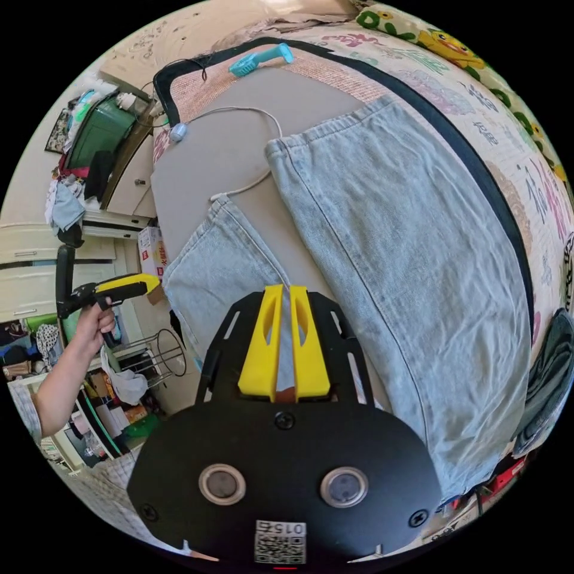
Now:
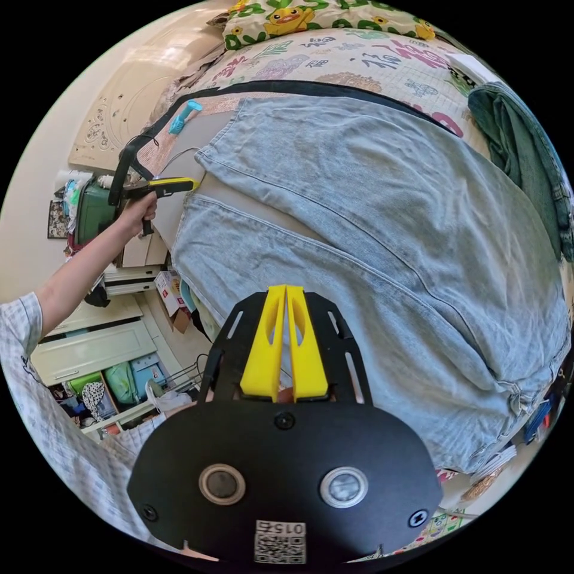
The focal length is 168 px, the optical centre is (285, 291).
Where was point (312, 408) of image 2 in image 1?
on the gripper
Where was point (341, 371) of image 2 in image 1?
on the gripper
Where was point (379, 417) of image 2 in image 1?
on the gripper
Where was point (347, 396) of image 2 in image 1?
on the gripper
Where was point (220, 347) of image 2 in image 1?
on the gripper
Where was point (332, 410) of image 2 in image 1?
on the gripper
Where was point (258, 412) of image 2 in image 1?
on the gripper
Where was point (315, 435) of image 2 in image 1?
on the gripper
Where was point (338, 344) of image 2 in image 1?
on the gripper
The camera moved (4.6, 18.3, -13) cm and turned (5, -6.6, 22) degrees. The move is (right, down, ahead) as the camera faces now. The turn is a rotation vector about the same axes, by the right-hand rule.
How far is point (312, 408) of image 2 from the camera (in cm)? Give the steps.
Match in image 1: it moves with the camera, so can't triangulate
Estimated depth ≈ 4.8 cm
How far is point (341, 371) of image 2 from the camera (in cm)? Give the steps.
Match in image 1: it moves with the camera, so can't triangulate
Estimated depth ≈ 6.4 cm
